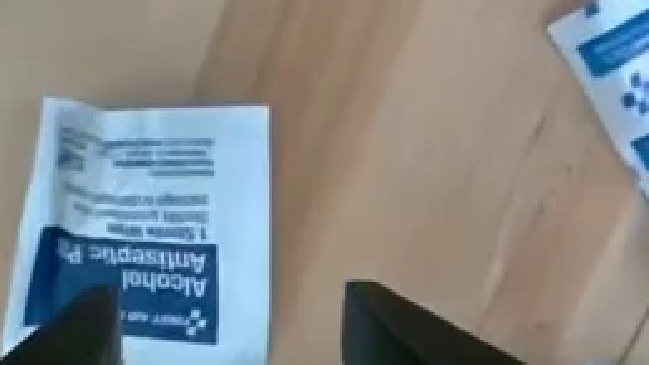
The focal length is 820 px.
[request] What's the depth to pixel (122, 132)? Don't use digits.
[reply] one hundred thirty-seven millimetres
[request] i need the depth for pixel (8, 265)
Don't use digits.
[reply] one hundred forty-three millimetres
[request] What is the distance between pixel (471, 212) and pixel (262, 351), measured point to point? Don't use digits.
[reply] forty-three millimetres
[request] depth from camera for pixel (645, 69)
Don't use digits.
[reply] one hundred forty-five millimetres
